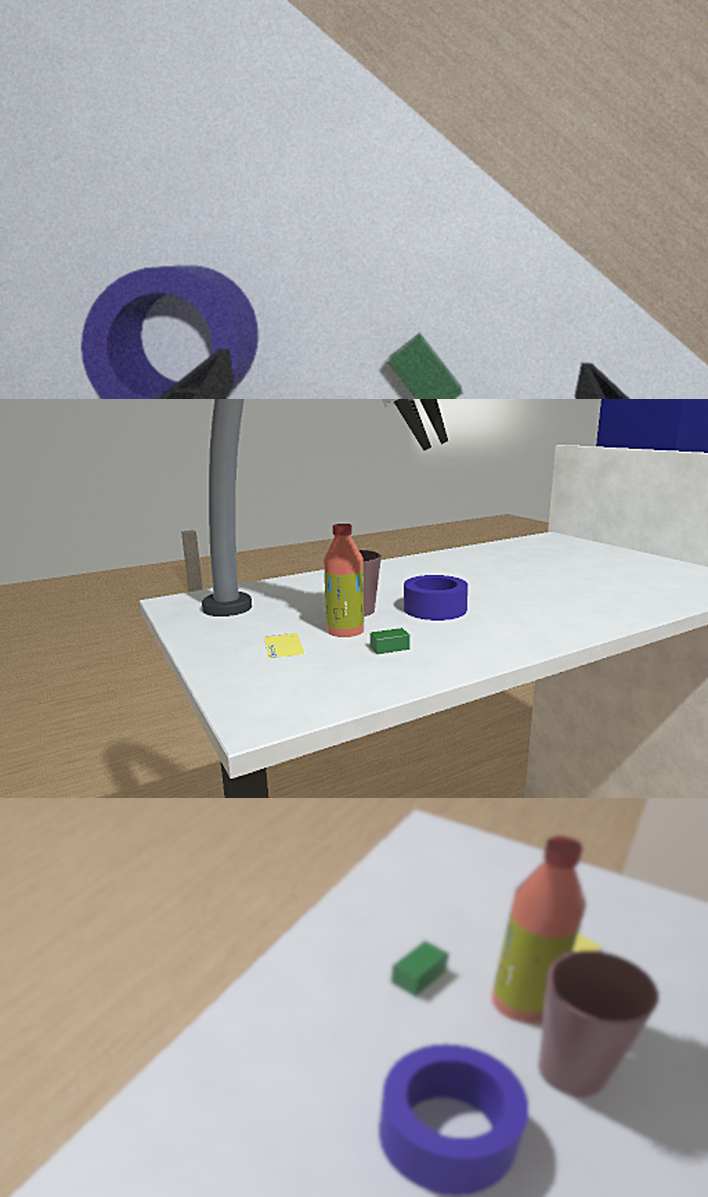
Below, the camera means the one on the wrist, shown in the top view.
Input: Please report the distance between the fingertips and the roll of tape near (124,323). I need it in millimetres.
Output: 346 mm
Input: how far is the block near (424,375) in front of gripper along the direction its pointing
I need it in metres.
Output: 0.219 m
